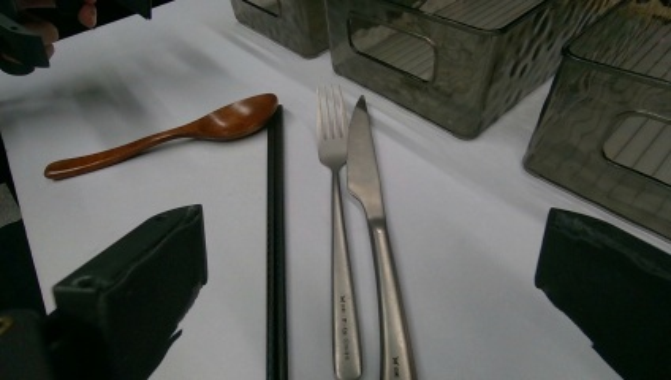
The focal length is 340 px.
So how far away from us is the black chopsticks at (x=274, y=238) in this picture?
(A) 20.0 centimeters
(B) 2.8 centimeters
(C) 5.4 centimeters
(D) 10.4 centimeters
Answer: A
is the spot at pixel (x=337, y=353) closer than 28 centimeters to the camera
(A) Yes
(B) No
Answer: A
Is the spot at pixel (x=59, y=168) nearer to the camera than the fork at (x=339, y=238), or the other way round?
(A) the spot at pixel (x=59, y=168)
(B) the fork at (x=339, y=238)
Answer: B
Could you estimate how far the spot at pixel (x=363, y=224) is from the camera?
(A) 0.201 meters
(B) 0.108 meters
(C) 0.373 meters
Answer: A
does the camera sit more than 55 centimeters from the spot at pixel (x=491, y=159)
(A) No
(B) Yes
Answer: A
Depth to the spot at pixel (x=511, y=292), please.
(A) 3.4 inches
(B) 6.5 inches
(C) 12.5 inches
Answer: B
